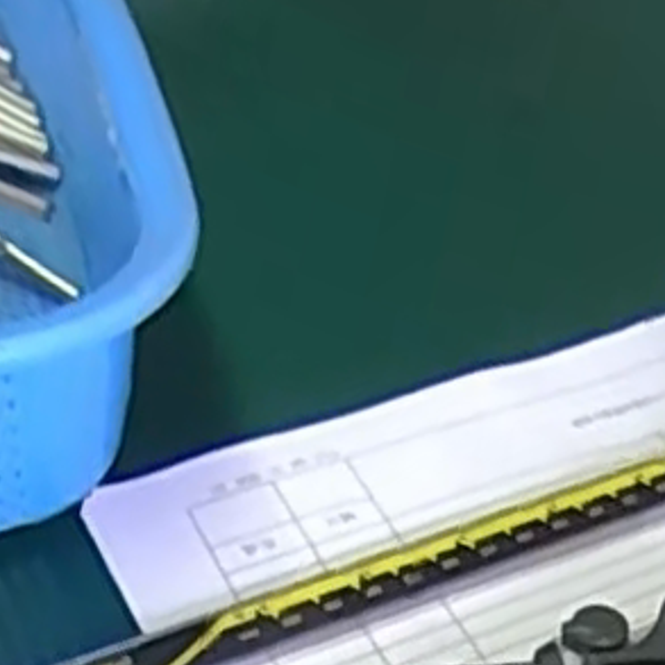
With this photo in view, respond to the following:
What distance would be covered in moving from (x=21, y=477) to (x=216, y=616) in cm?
5.3

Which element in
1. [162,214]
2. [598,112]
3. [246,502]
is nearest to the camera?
[162,214]

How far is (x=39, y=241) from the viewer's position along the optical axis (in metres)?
0.405

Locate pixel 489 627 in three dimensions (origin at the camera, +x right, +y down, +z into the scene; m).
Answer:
(0.035, 0.067, 0.329)

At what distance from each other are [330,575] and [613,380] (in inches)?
4.34

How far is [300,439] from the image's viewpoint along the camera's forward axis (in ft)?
1.209

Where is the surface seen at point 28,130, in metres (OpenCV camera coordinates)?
(-0.088, -0.058, 0.440)

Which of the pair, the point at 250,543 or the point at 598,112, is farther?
the point at 598,112

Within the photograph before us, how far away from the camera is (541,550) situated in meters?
0.343

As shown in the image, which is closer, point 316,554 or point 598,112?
point 316,554

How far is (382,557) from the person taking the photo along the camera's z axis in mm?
339

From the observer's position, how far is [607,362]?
0.407m

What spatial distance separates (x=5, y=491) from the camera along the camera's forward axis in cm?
32.9

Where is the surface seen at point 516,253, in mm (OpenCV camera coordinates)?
(134, -58, 1077)

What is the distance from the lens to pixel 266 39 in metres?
1.128

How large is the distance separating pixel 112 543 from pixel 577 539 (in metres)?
0.110

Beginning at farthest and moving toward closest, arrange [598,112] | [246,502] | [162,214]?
[598,112]
[246,502]
[162,214]

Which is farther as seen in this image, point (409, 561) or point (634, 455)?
point (634, 455)

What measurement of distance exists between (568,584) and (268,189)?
0.871 m

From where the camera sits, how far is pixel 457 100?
1034 mm

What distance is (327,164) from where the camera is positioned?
115.0cm

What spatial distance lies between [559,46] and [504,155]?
0.363 ft

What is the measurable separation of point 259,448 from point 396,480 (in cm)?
3.5
